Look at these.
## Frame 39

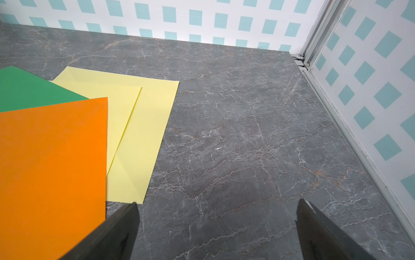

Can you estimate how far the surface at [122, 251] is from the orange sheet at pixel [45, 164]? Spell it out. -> Seventeen centimetres.
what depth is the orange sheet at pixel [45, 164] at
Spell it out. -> Nineteen centimetres.
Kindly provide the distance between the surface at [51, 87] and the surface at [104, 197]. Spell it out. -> Twenty centimetres.
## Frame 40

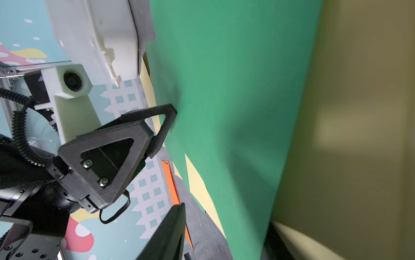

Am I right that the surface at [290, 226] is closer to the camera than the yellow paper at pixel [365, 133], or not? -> No.
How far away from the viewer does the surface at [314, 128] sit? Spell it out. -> Five centimetres.
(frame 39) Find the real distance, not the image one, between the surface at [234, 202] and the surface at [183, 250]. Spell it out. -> Six centimetres.
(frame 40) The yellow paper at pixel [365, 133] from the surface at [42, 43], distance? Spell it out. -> Seventy-eight centimetres.
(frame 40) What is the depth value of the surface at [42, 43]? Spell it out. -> Fifty-two centimetres.
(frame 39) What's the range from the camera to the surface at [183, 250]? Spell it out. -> Fifteen centimetres.
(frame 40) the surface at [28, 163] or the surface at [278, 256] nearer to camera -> The surface at [278, 256].
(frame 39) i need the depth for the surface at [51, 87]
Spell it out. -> Twenty-six centimetres.
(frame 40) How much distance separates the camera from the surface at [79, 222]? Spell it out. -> Sixty-nine centimetres.
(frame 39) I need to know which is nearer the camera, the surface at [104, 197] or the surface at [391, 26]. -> The surface at [104, 197].
